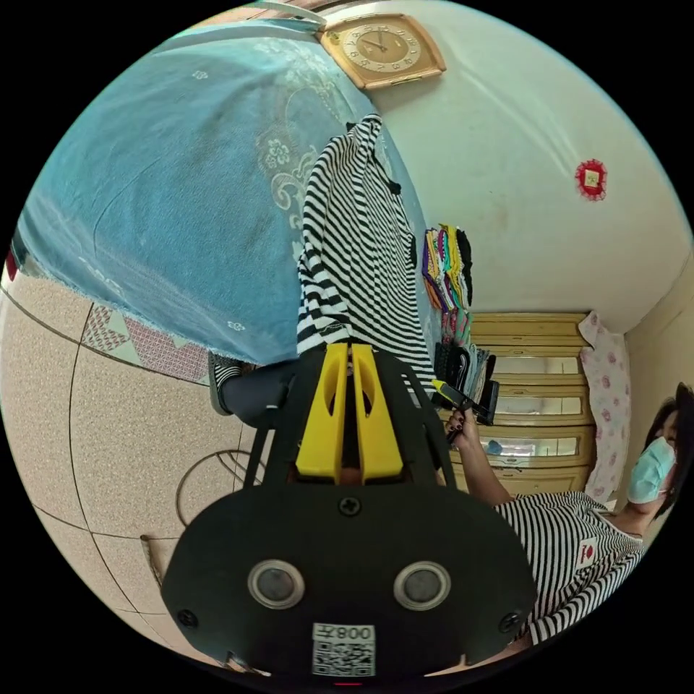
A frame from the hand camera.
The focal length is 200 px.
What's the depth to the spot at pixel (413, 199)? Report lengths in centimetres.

82.1 centimetres.

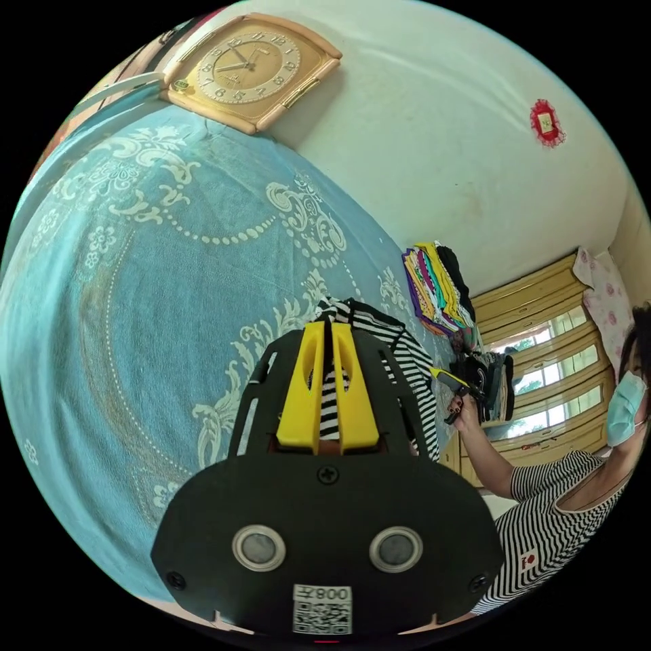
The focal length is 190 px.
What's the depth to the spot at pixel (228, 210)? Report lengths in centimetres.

25.1 centimetres.

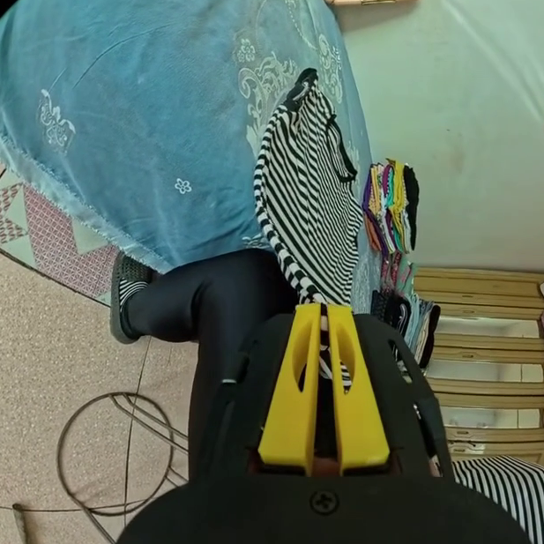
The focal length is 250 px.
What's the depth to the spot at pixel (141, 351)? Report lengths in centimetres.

81.4 centimetres.

